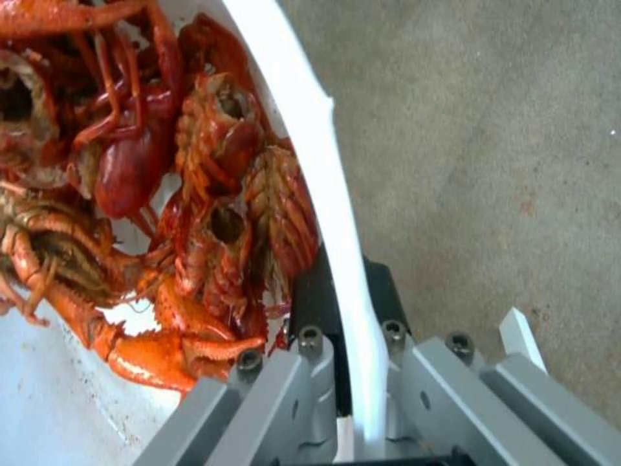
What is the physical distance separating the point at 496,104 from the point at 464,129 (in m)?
0.064

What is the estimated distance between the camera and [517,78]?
1.976ft

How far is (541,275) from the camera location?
643 mm

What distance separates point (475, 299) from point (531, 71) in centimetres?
35.5

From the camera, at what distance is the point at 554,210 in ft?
2.021

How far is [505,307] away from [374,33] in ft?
1.687

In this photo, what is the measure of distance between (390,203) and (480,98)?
9.26 inches

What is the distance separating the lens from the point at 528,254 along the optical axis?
64.4cm

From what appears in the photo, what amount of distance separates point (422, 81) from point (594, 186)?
34.8 cm

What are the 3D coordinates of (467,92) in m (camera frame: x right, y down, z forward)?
(0.312, -0.214, 0.633)

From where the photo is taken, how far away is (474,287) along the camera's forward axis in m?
0.688

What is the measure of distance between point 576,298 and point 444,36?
47.0cm

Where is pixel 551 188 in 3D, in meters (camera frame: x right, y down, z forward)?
(0.464, -0.067, 0.612)

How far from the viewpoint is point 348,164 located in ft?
2.378

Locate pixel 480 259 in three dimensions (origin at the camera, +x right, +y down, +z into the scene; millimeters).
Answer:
(359, 39, 674)

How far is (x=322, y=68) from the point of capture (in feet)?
2.358

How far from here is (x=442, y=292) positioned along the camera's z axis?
715mm

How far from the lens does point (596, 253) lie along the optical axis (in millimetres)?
606
